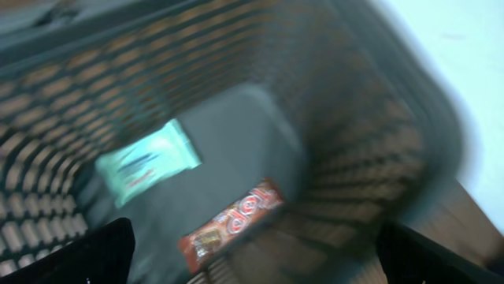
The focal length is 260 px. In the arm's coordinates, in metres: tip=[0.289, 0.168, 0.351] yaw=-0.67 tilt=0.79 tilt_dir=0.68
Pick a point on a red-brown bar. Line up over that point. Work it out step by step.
Red-brown bar: pixel (232, 225)
Spot straight below the gripper: (207, 225)
Offset right in the picture ≈ 0.039 m
Offset up in the picture ≈ 0.001 m
Picture right, in the arm's axes = (cos(yaw), sin(yaw)) = (cos(-0.67), sin(-0.67)) = (0.784, -0.621)
Picture up, in the arm's axes = (-sin(yaw), cos(yaw)) = (0.621, 0.784)
Move = offset right * picture right + offset up * picture up = 0.039 * (0.784, -0.621) + 0.001 * (0.621, 0.784) = (0.031, -0.023) m
New position = tip + move = (0.289, 0.168) + (0.031, -0.023) = (0.320, 0.145) m
Distance to move = sqrt(0.031^2 + (-0.023)^2) = 0.039 m
Lined up to begin with (within 0.02 m)? 0.039 >= 0.02, so no
